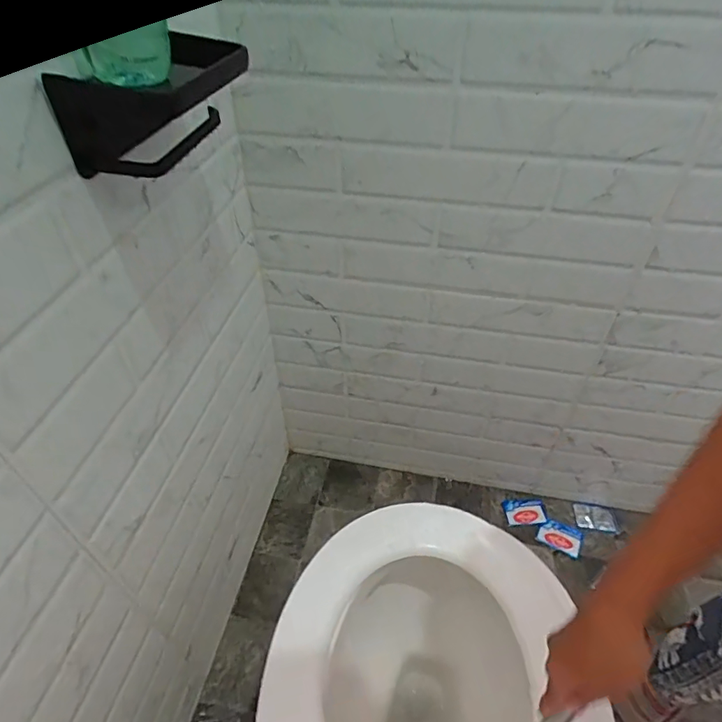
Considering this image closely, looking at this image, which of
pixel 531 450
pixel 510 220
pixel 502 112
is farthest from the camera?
pixel 531 450

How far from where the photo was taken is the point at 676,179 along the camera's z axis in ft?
1.955

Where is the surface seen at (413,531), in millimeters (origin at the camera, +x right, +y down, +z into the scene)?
(70, 230, 641)

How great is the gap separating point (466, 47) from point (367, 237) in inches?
11.02

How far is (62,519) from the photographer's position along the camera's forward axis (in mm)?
431

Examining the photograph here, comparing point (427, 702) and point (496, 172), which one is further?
point (427, 702)

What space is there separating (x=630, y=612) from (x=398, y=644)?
41.5cm

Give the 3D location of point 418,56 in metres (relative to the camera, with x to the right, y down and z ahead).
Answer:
(0.069, -0.367, 0.571)

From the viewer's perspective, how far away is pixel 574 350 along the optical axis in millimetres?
813

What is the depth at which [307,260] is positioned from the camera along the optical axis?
30.84 inches

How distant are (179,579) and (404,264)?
57.8 centimetres

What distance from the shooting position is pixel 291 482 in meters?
1.117

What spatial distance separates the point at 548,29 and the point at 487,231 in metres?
0.249

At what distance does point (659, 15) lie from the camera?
0.488 metres

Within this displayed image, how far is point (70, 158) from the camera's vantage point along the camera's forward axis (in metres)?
0.379

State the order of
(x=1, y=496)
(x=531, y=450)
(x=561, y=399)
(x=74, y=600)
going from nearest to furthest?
(x=1, y=496) → (x=74, y=600) → (x=561, y=399) → (x=531, y=450)

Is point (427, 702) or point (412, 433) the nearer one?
point (427, 702)

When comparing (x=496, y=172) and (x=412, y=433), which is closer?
(x=496, y=172)

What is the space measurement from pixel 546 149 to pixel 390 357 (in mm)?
439

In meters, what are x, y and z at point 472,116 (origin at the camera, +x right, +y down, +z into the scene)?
(0.141, -0.309, 0.599)

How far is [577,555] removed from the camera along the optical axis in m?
1.020

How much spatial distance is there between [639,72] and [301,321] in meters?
0.601

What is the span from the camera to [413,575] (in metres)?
0.713
